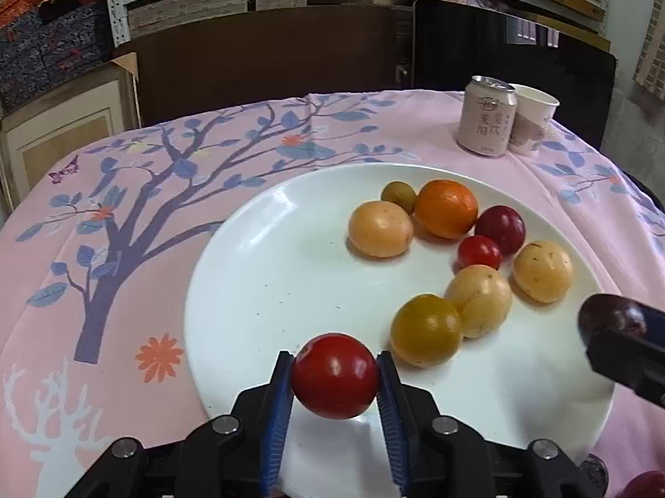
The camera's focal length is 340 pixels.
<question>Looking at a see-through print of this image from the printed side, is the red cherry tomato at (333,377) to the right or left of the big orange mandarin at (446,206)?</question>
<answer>Left</answer>
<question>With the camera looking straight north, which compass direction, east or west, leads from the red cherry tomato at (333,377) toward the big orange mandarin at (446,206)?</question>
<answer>East</answer>
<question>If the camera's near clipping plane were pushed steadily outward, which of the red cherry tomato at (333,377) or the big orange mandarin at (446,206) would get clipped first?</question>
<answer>The red cherry tomato</answer>
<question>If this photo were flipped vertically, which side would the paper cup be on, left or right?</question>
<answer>Right</answer>
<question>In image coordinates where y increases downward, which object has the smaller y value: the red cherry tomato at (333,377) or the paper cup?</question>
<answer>The paper cup</answer>
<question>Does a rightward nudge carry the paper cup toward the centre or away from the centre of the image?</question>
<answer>Away from the centre</answer>
